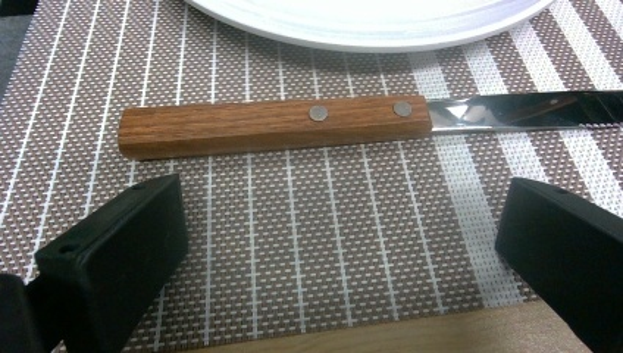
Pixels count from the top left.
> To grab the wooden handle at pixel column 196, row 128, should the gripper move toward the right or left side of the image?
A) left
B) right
A
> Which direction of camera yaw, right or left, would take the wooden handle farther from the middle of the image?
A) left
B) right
B
